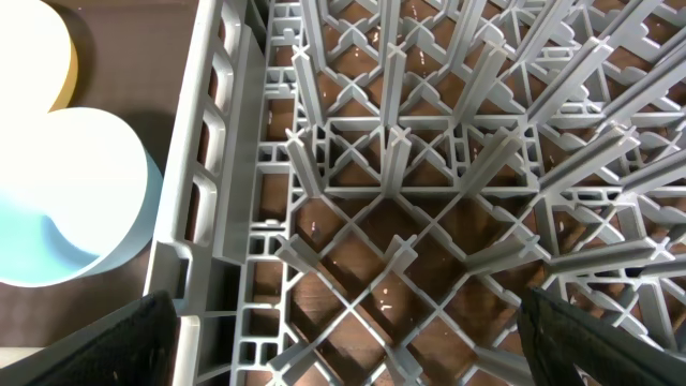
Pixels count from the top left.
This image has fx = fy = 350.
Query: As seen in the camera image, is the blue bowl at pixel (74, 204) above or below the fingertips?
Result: Above
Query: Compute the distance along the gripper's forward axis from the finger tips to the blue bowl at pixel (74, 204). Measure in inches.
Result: 6.6 in
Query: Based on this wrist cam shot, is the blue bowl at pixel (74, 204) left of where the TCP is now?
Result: Yep
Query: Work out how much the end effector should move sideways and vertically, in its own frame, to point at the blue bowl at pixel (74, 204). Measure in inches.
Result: Left by 8.2 in, down by 1.9 in
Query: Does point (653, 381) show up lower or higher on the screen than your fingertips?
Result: Lower
